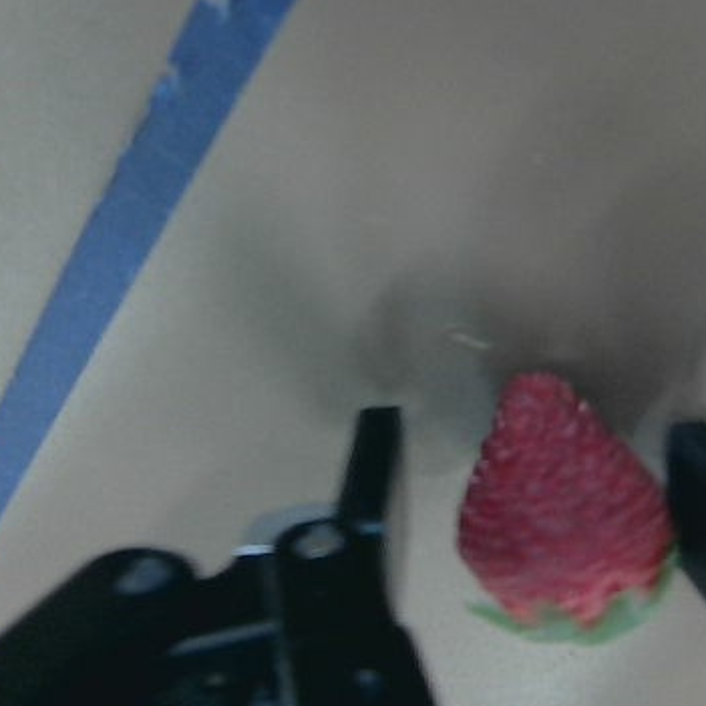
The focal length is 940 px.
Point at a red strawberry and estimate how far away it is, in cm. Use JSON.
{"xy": [566, 523], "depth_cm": 13.2}
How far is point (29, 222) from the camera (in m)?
0.14
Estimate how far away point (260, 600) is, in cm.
10.0
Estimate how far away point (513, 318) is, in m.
0.13
